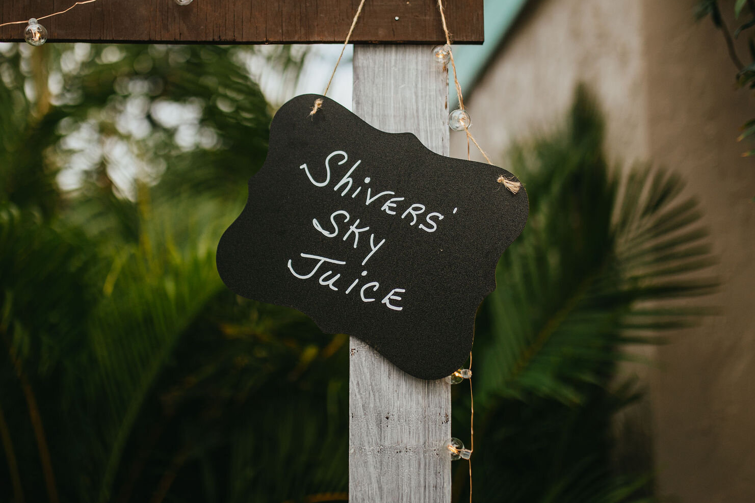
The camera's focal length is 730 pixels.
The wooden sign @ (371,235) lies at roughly 66.3 centimetres from the camera.
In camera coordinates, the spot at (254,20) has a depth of 68.9 centimetres.
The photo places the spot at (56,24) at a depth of 68.6 centimetres.
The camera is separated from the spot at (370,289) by 65.6 centimetres.
